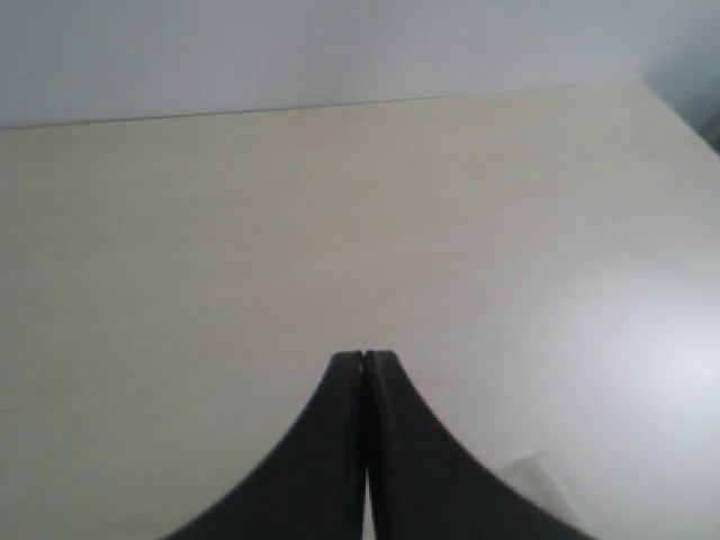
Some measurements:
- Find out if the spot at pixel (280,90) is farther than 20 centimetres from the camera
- Yes
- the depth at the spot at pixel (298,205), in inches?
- 18 inches
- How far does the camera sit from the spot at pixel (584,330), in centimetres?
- 49 centimetres
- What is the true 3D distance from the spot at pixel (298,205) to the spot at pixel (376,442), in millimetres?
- 368 millimetres
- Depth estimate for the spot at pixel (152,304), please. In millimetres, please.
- 347 millimetres
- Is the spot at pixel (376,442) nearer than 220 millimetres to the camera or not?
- Yes
